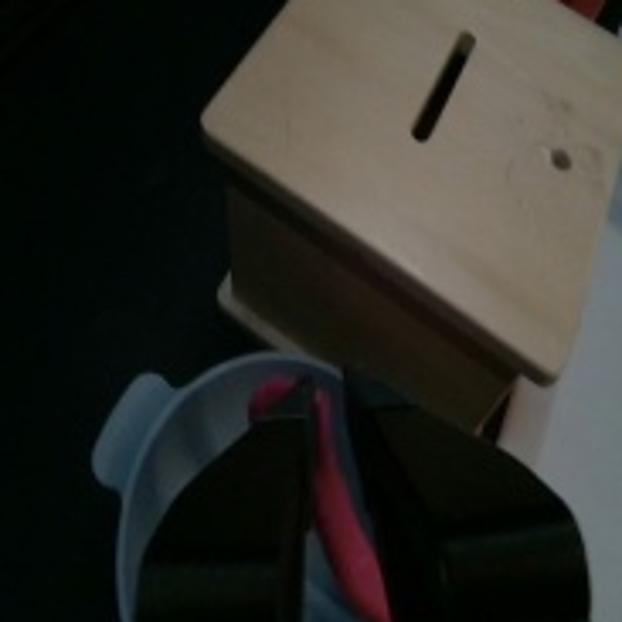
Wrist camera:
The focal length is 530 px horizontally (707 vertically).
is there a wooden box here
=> yes
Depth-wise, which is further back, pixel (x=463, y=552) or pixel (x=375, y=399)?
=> pixel (x=375, y=399)
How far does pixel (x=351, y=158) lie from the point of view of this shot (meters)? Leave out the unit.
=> 0.212
